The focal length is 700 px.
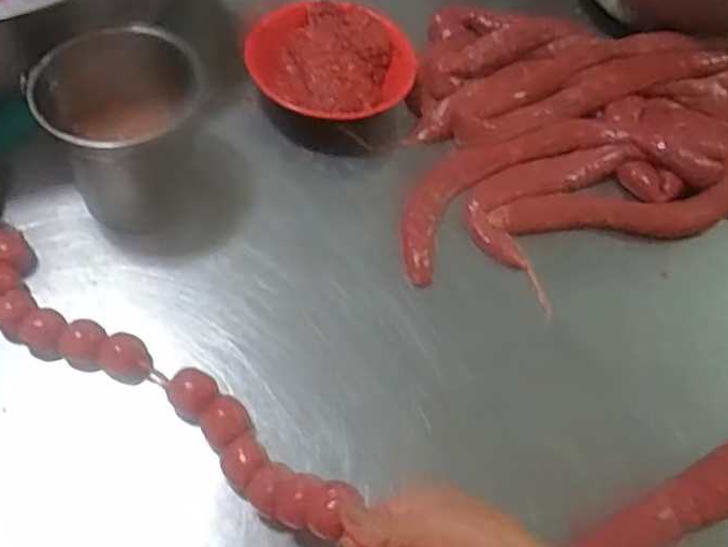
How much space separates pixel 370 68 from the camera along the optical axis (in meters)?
0.723

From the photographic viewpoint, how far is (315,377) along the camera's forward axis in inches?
22.74

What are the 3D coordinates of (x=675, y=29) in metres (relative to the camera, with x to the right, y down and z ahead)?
(0.344, -0.271, 0.799)

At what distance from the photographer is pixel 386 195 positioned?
2.246 feet

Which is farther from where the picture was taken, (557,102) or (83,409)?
(557,102)

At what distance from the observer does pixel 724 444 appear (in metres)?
0.586

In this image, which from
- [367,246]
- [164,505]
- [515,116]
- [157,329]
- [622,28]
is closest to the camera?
[164,505]

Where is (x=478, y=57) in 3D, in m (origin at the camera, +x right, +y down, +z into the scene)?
(0.122, -0.233, 0.759)

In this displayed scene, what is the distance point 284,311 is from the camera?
608 millimetres

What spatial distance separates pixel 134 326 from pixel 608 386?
40.4cm

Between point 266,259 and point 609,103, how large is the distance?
1.321 ft

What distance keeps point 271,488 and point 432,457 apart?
5.26 inches

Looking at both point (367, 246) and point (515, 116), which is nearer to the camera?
point (367, 246)

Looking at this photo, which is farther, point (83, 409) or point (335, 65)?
point (335, 65)

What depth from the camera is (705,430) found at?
601mm

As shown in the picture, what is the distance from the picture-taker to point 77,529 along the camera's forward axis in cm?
50.4

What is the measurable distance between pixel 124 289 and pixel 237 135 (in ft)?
0.646

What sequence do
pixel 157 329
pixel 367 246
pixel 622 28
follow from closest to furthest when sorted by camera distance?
pixel 157 329 → pixel 367 246 → pixel 622 28

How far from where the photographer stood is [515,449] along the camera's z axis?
22.18 inches

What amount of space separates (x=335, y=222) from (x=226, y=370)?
7.01 inches

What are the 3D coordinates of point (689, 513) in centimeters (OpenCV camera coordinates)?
(23.9, 17.7, 54.2)

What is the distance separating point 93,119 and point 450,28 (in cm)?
43.3

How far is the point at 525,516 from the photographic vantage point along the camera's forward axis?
536 mm
